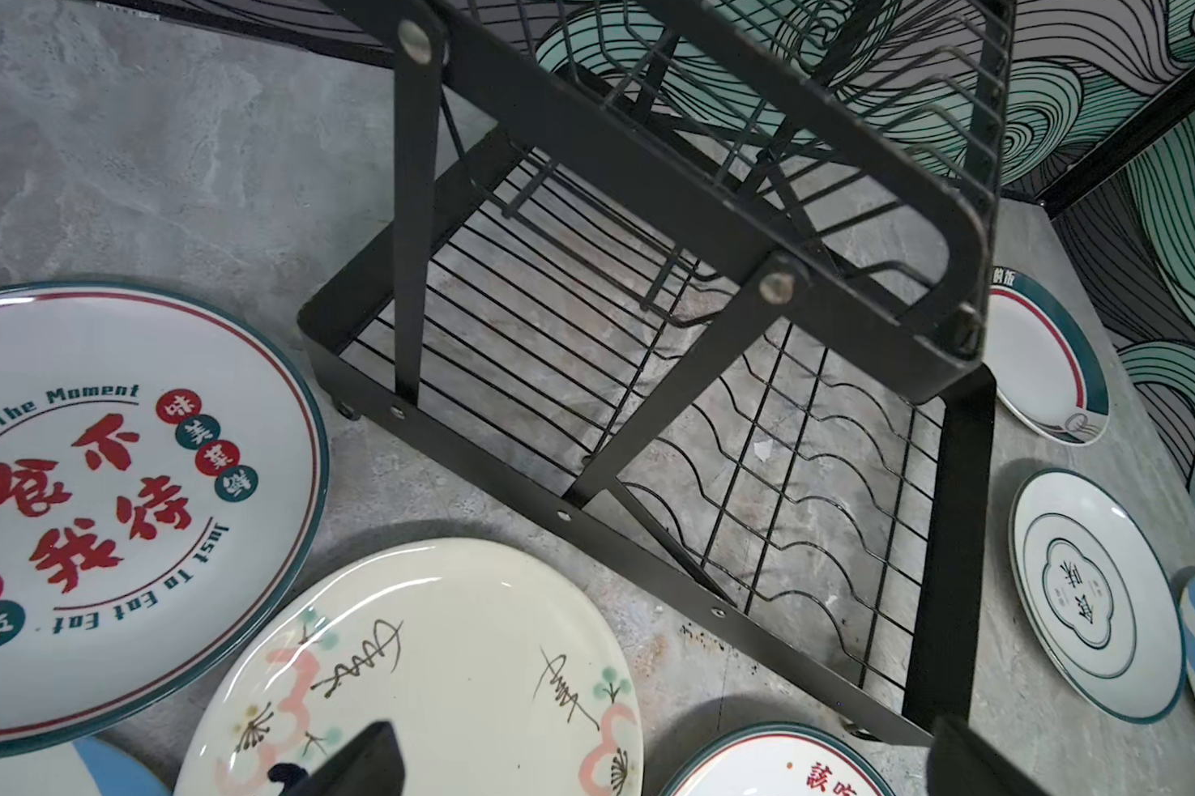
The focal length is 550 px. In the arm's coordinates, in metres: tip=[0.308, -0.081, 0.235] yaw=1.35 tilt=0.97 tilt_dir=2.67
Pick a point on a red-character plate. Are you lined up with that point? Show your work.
Red-character plate: at (91, 520)
Going straight down, the gripper lands at: (512, 730)
Offset right in the picture: about -0.199 m
Offset up in the picture: about 0.083 m
Picture right, in the arm's axes = (cos(yaw), sin(yaw)) = (cos(1.35), sin(1.35)) = (0.219, 0.976)
Picture up, in the arm's axes = (-sin(yaw), cos(yaw)) = (-0.976, 0.219)
Move = offset right * picture right + offset up * picture up = -0.199 * (0.219, 0.976) + 0.083 * (-0.976, 0.219) = (-0.125, -0.176) m
Target = tip + move = (0.308, -0.081) + (-0.125, -0.176) = (0.183, -0.257) m
Distance to move = sqrt((-0.125)^2 + (-0.176)^2) = 0.216 m
Lined up (within 0.02 m)? 0.216 >= 0.02, so no
